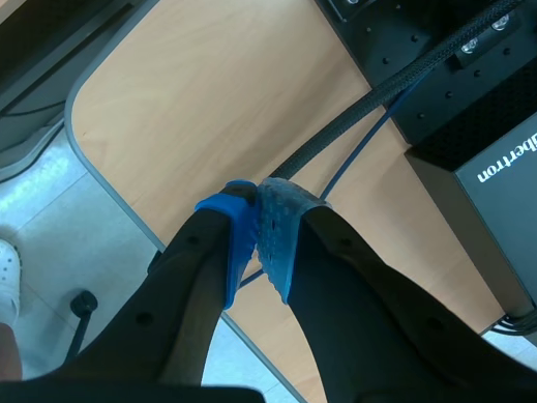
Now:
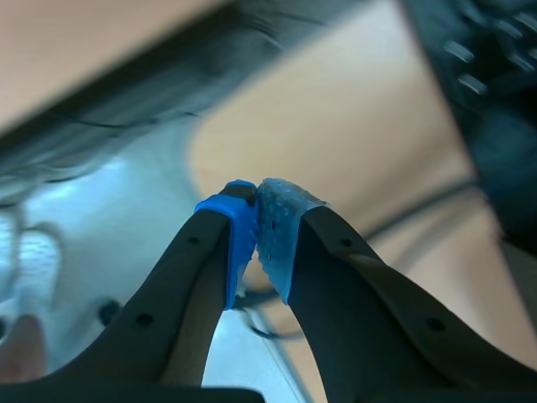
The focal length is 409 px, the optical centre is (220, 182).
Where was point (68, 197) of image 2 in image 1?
[12, 197]
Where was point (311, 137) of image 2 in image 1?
[202, 84]
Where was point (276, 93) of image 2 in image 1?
[155, 44]
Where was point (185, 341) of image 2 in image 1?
on the gripper
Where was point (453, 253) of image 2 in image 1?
[369, 177]
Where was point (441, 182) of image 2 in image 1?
[343, 108]
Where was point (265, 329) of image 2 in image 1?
hidden
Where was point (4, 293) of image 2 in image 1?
out of view
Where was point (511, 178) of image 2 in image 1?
[404, 90]
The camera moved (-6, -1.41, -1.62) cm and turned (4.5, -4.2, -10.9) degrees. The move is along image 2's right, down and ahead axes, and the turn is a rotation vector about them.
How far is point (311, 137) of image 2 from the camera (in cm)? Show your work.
Match in image 1: (202, 84)
Lens distortion: small
With the camera's turn undone = (202, 84) rotated by (-4.5, 4.2, 10.9) degrees = (247, 118)
Parallax in x = 247 - 311 = -64 px
Pixels from centre = 247 - 220 = 27 px
Depth = (focal length * move right - pixels from centre * move ahead) / parallax = (409 * (-6) - 27 * (-1.62)) / (-64) = (-2454 - (-43.74)) / (-64) = -2410.26 / (-64) = 37.7 cm
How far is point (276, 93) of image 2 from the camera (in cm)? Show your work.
Match in image 1: (155, 44)
Lens distortion: small
With the camera's turn undone = (155, 44) rotated by (-4.5, 4.2, 10.9) degrees = (210, 73)
Parallax in x = 210 - 276 = -66 px
Pixels from centre = 210 - 220 = -10 px
Depth = (focal length * move right - pixels from centre * move ahead) / parallax = (409 * (-6) - (-10) * (-1.62)) / (-66) = (-2454 - 16.2) / (-66) = -2470.2 / (-66) = 37.4 cm
